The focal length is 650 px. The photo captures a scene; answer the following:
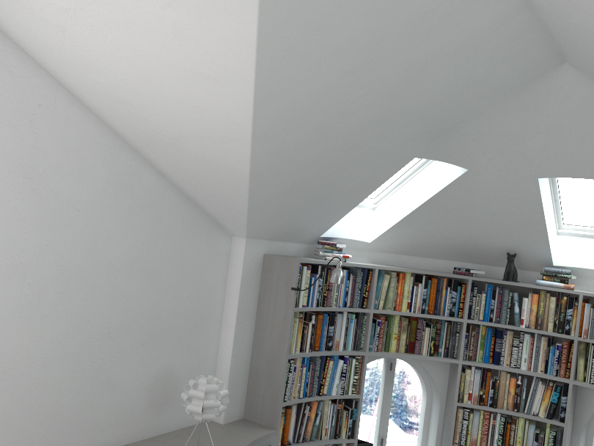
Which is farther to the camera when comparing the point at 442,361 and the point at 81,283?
the point at 442,361

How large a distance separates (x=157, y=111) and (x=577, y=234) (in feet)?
13.5

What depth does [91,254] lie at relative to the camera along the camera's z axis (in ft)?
13.0

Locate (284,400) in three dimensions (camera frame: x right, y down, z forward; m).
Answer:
(-0.10, 1.42, 5.24)

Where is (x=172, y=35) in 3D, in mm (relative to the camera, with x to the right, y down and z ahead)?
(-551, -830, 2852)

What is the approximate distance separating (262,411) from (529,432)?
2.45 meters

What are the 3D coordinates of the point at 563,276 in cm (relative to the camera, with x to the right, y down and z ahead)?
(235, 48, 584)

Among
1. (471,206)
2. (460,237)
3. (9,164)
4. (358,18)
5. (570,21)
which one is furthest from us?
(460,237)

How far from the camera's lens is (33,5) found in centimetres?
300

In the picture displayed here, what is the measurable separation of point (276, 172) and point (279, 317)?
157 centimetres

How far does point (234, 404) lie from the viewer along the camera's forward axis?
17.1 ft

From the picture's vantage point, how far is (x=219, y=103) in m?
3.27

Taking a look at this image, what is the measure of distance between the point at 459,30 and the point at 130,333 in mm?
2782

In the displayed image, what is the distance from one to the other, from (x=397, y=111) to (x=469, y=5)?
94 centimetres

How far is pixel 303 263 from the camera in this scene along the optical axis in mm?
5462

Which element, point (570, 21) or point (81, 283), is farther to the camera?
point (81, 283)

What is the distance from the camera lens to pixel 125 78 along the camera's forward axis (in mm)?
3363

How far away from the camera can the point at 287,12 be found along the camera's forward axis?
2.59 metres

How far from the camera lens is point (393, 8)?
285 cm

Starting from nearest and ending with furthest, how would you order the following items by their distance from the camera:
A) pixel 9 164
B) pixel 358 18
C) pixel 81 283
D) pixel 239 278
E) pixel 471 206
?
pixel 358 18, pixel 9 164, pixel 81 283, pixel 239 278, pixel 471 206

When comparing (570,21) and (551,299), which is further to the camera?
(551,299)

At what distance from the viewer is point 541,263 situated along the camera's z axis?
609cm

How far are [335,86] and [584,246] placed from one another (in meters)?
3.64
